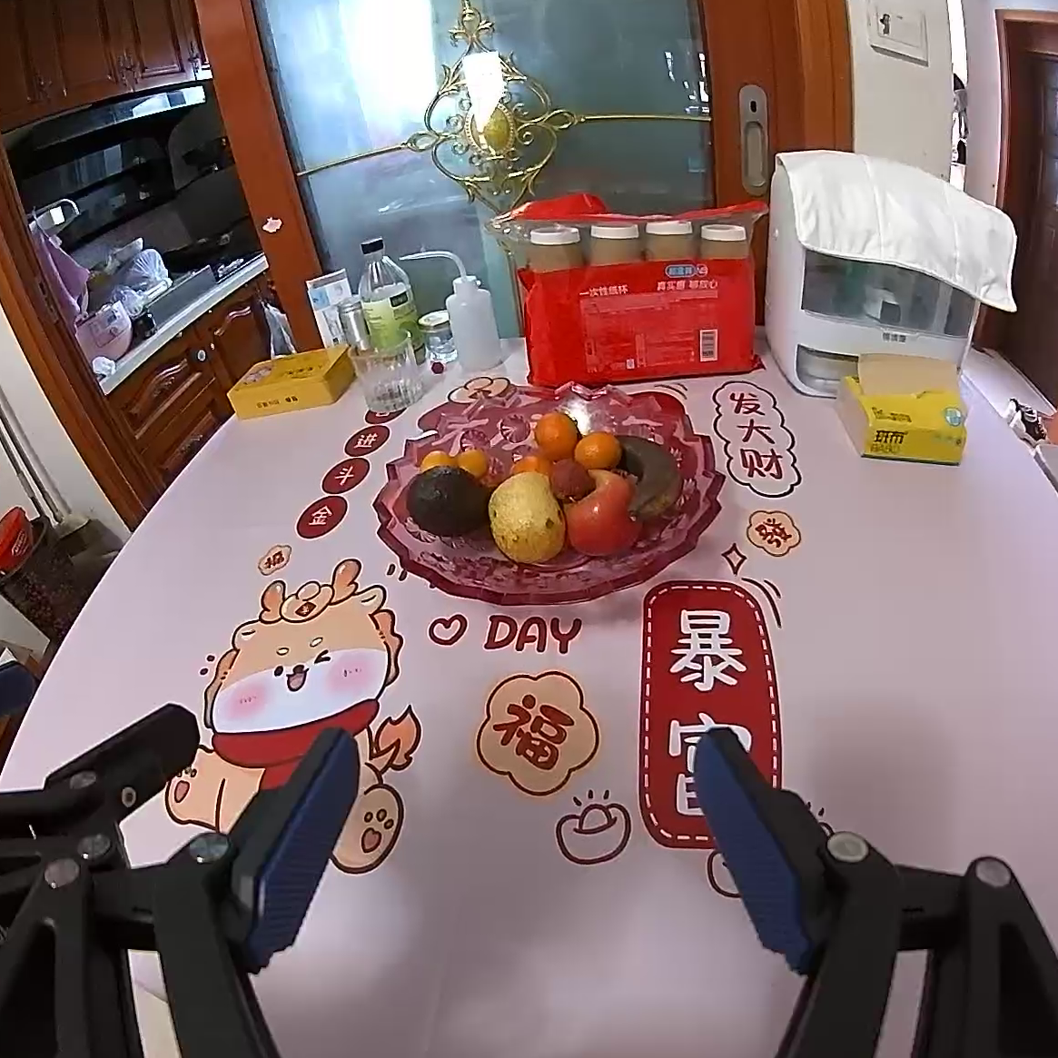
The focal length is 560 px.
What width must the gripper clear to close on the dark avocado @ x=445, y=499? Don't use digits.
Sixty-four millimetres.
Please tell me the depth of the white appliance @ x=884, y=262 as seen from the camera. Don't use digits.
Four hundred three millimetres.
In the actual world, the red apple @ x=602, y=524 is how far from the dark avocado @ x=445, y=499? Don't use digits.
One hundred twenty-one millimetres.
